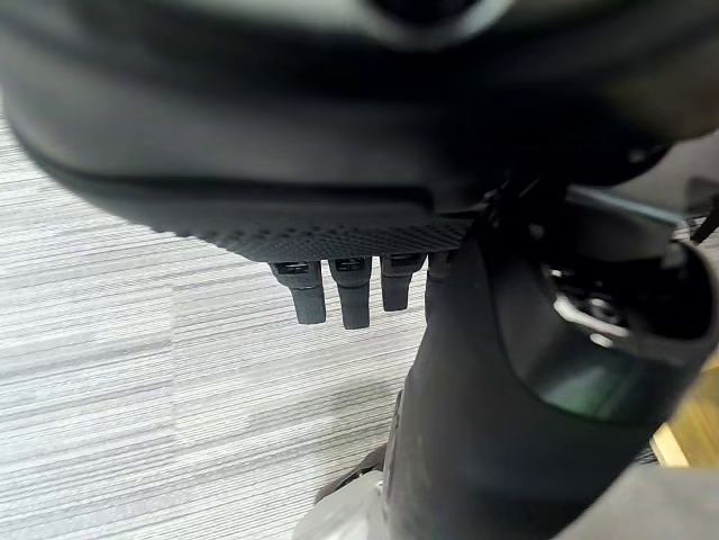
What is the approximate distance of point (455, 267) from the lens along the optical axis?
2.81 inches

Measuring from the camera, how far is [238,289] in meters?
0.59

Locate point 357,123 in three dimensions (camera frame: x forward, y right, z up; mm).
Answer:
(50, -3, 23)

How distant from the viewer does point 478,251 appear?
0.06 m

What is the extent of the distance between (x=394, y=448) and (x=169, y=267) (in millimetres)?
608

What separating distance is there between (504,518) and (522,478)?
1.4 centimetres

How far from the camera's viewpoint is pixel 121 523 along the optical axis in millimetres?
502

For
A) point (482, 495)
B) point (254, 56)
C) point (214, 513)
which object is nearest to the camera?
point (254, 56)

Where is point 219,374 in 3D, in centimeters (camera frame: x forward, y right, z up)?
(55.5, -25.2, -14.7)

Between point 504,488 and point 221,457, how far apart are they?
57.8cm

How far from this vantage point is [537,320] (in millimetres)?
55

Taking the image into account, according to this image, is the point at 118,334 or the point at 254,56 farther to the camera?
the point at 118,334

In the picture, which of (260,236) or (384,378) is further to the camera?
(384,378)

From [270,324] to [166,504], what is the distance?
0.30 metres

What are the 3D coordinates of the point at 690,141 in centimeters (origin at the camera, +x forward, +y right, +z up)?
(5.4, 5.1, 2.3)

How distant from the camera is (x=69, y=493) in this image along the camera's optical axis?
50.3 centimetres

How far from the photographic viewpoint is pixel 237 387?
55.3 centimetres

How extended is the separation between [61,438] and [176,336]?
0.711 feet

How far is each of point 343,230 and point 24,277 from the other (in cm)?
75.8

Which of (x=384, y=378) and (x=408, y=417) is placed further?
(x=384, y=378)

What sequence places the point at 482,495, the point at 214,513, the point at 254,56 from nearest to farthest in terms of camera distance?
the point at 254,56 < the point at 482,495 < the point at 214,513

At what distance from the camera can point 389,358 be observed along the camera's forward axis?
58.4cm

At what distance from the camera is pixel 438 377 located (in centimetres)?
7.6
